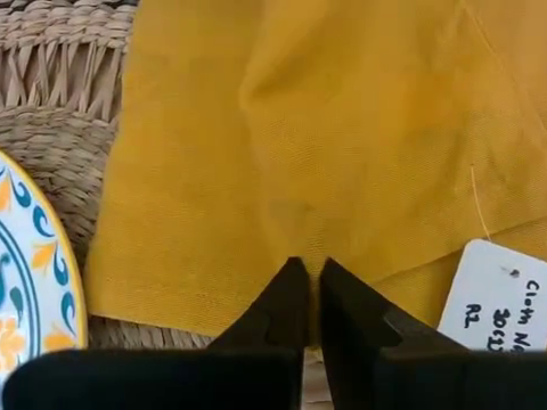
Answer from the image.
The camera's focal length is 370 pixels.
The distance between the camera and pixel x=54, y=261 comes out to 14.8 centimetres.
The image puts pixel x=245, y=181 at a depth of 14.7 centimetres.
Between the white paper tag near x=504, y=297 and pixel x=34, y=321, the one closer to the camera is the white paper tag near x=504, y=297.
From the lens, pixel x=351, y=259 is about 13.4 centimetres away.
